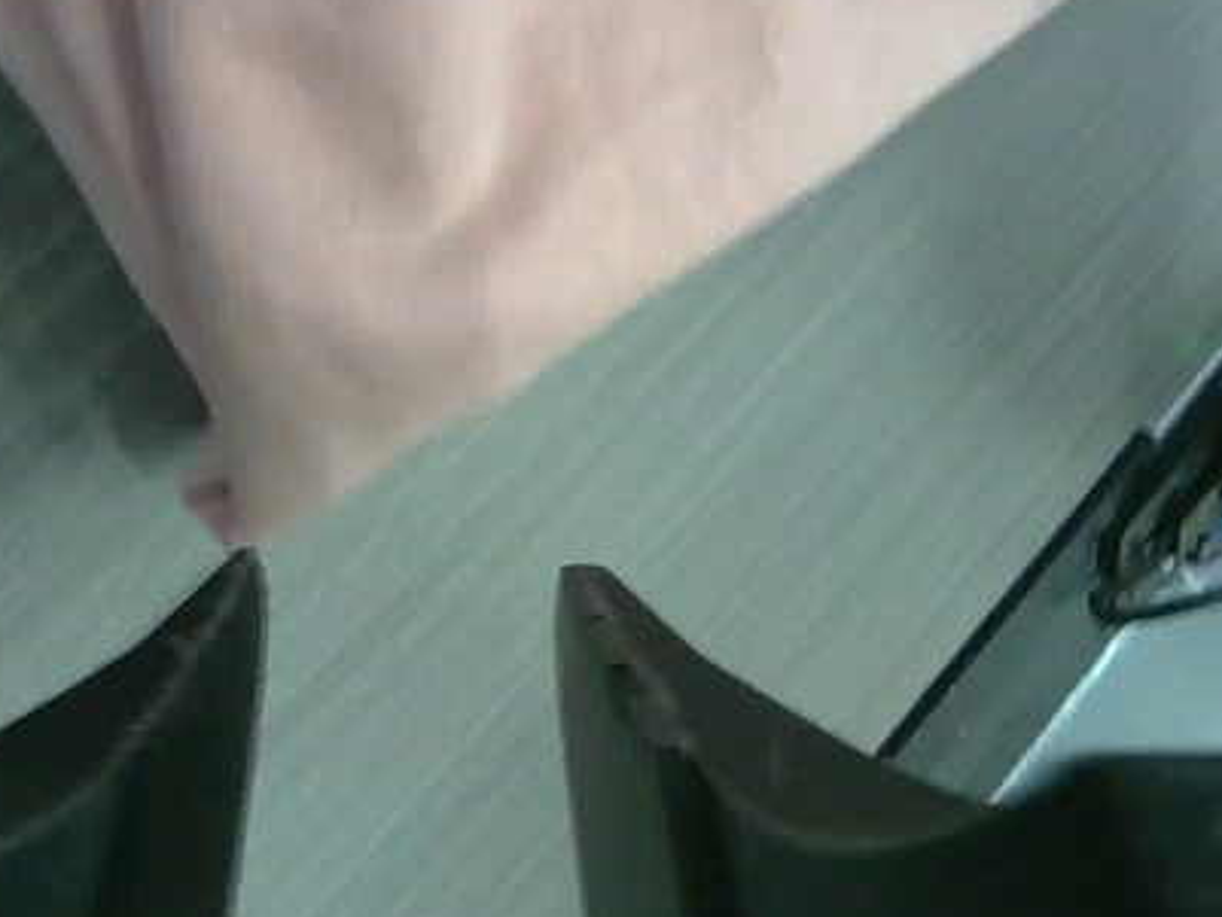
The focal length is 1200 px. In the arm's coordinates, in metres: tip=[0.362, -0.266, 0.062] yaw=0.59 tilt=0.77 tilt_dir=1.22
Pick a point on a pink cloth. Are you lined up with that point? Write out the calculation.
Pink cloth: at (425, 16)
Where the gripper would land, going straight down: (232, 441)
Gap right in the picture ≈ 0.009 m
Gap up in the picture ≈ 0.065 m
Picture right, in the arm's axes = (cos(yaw), sin(yaw)) = (cos(0.59), sin(0.59)) = (0.831, 0.556)
Picture up, in the arm's axes = (-sin(yaw), cos(yaw)) = (-0.556, 0.831)
Move = gap right × picture right + gap up × picture up = 0.009 × (0.831, 0.556) + 0.065 × (-0.556, 0.831) = (-0.029, 0.059) m
Goal = tip + move = (0.362, -0.266) + (-0.029, 0.059) = (0.333, -0.207) m
Length of the move = √((-0.029)² + 0.059²) = 0.066 m
Lined up (within 0.02 m)? 0.066 ≥ 0.02, so no
